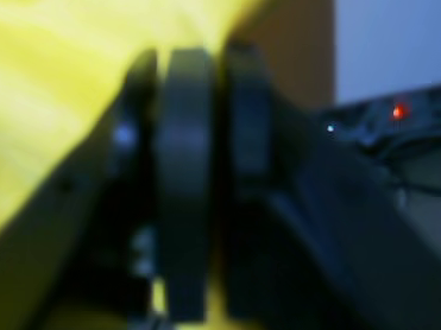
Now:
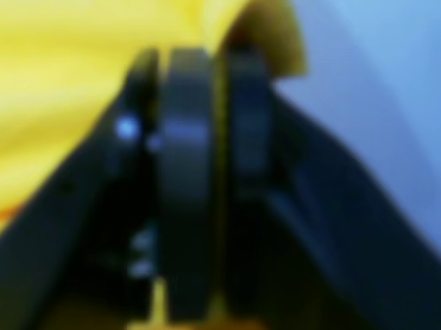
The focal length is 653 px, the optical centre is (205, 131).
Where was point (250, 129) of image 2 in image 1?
on the gripper
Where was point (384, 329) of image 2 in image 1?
on the gripper
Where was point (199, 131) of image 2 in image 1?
moved
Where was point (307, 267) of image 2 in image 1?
on the gripper
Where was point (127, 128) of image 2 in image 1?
on the gripper
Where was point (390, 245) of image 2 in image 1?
on the gripper
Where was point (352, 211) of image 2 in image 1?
on the gripper
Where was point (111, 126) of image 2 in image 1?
on the gripper
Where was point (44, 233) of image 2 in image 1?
on the gripper
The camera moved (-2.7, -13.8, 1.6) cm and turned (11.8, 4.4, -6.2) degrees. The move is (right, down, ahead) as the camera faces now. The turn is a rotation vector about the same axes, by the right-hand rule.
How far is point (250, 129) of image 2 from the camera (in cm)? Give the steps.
Match in image 1: it moves with the camera, so can't triangulate
Depth by eye ≈ 9.1 cm
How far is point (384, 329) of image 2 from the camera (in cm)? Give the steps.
Match in image 1: it moves with the camera, so can't triangulate
Depth by eye ≈ 6.1 cm
